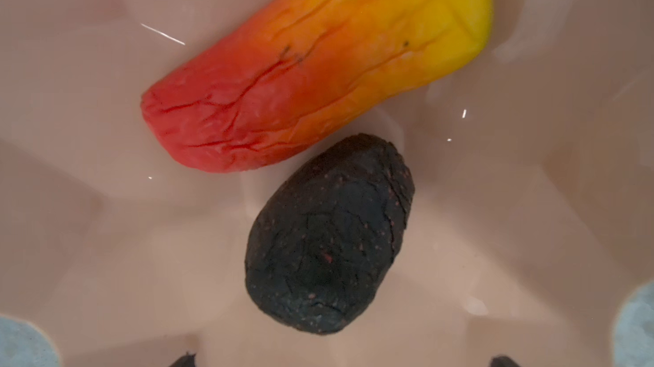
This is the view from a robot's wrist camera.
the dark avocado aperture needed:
5 cm
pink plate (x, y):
(540, 168)
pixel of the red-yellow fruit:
(318, 61)
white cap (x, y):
can't see any white cap
